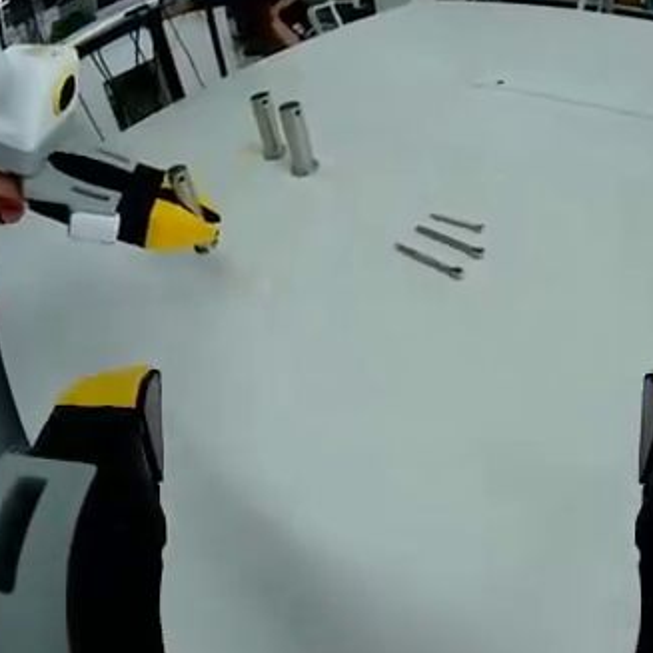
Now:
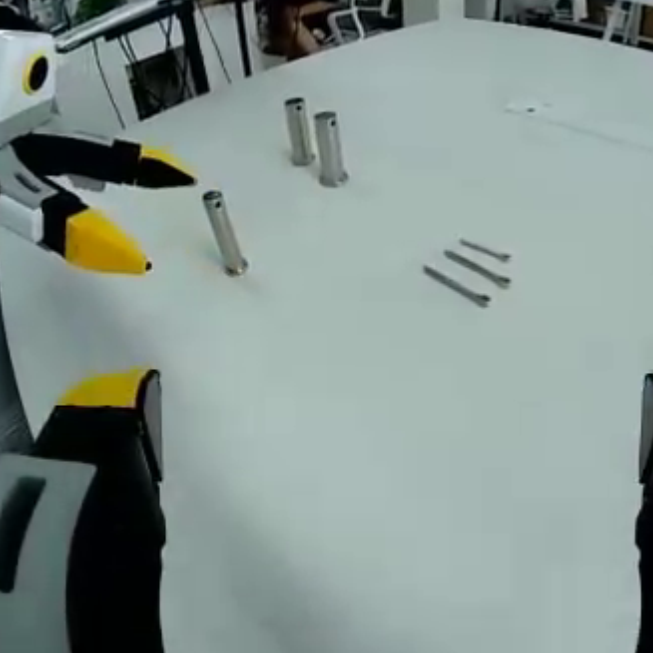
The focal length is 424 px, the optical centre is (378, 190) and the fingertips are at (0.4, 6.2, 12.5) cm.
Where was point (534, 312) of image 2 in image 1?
[508, 281]
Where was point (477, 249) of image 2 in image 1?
[448, 222]
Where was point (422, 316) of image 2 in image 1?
[398, 295]
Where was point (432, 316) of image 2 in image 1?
[408, 294]
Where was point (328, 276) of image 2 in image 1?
[304, 263]
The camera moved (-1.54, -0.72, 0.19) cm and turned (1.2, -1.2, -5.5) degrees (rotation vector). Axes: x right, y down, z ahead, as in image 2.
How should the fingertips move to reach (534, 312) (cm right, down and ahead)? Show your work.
Match in image 1: (508, 281)
Lens distortion: too large to triangulate
Depth ≈ 23.6 cm
Right of the camera ≈ 9.3 cm
Down from the camera ≈ 7.3 cm
Offset = (right, down, depth) − fingertips = (9.3, 7.3, 23.6) − (0.4, 6.2, 12.5) = (8.9, 1.1, 11.1) cm
Is that point where the fingertips would close? no
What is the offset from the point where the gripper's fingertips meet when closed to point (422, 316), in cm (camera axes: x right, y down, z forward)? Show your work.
Match in image 1: (398, 295)
Lens distortion: too large to triangulate
Depth ≈ 24.2 cm
Right of the camera ≈ 2.6 cm
Down from the camera ≈ 7.4 cm
Offset = (right, down, depth) − fingertips = (2.6, 7.4, 24.2) − (0.4, 6.2, 12.5) = (2.2, 1.2, 11.7) cm
Is that point where the fingertips would close? no
